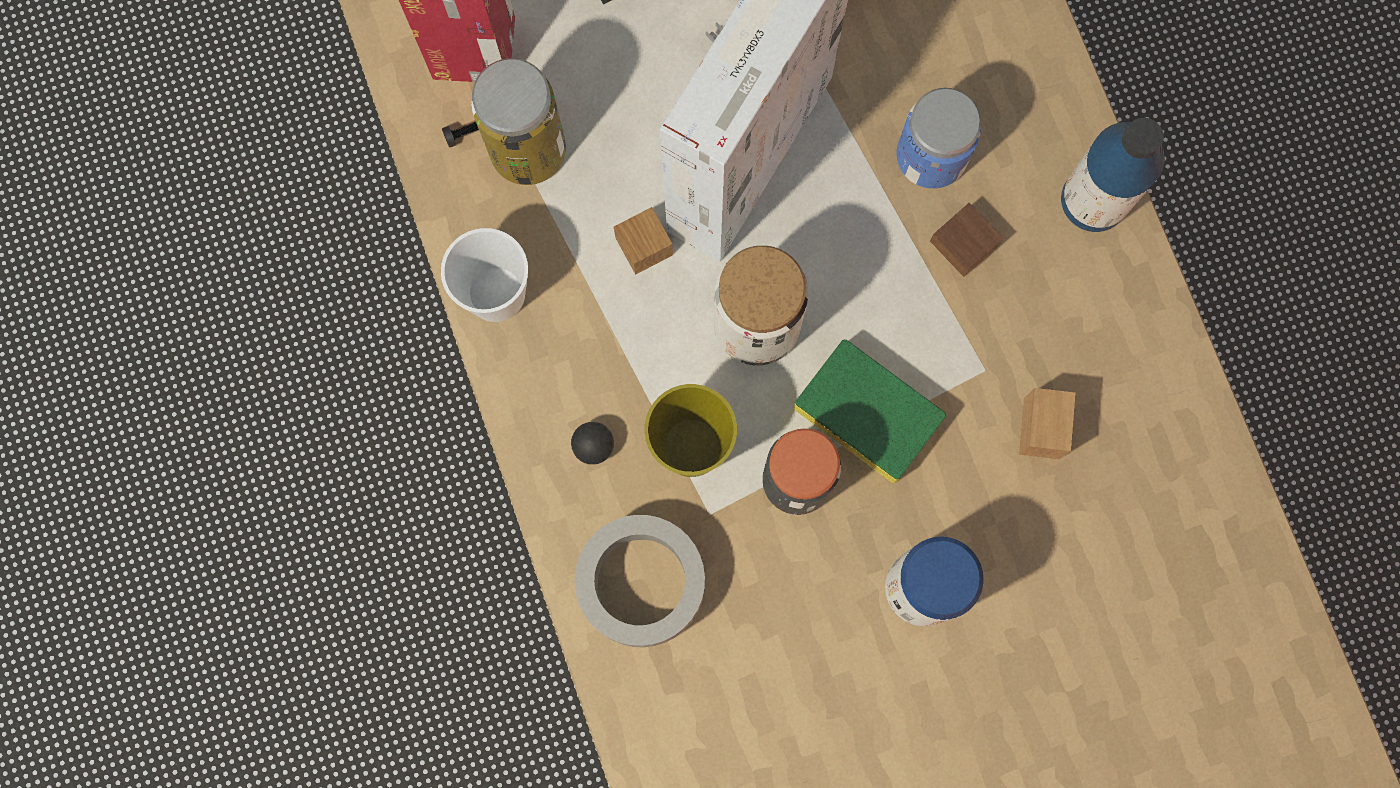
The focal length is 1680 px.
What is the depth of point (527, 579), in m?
2.392
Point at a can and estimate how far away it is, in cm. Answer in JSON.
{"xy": [934, 582], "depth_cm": 133.2}
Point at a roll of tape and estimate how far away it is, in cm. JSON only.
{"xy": [621, 536], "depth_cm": 141.3}
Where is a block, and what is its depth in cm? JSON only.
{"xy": [643, 240], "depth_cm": 146.9}
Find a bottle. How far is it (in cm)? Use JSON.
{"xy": [1114, 174], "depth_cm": 138.1}
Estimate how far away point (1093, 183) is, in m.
1.412
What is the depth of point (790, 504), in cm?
139.5
